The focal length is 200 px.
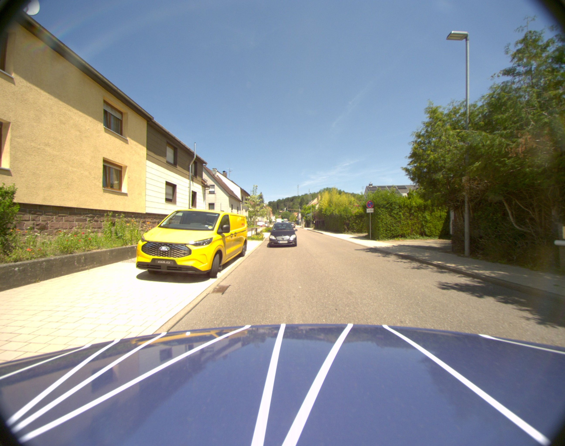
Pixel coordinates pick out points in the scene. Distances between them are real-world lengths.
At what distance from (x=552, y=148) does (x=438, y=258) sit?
14.4 feet

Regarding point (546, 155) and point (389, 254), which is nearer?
point (546, 155)

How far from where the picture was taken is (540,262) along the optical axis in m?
5.36

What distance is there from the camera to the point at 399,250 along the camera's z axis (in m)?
10.4

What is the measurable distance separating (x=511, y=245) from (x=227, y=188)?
3322cm

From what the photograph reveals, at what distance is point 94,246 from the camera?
20.4 feet

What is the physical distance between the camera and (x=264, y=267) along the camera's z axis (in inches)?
300

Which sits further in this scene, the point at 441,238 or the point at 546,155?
the point at 441,238

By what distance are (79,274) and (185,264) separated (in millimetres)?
3446

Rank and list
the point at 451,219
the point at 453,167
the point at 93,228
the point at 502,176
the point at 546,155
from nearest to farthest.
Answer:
the point at 546,155
the point at 502,176
the point at 453,167
the point at 93,228
the point at 451,219

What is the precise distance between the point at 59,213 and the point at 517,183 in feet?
47.9

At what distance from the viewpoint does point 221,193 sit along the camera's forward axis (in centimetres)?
3001

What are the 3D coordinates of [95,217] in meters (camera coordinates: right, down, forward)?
(-8.31, -0.34, 8.76)

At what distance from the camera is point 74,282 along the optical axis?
5.04m

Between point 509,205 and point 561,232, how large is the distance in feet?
4.73

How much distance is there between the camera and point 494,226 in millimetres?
6436

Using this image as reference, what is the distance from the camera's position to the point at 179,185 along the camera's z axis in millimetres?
15552

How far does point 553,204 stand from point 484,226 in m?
1.72

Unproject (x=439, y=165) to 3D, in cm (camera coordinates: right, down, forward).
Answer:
(580, -221, 736)

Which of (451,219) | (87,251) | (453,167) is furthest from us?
(451,219)

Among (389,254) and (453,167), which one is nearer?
(453,167)

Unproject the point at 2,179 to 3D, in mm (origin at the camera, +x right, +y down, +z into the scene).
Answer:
(-8264, -1354, 5833)

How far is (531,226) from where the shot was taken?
6016 millimetres
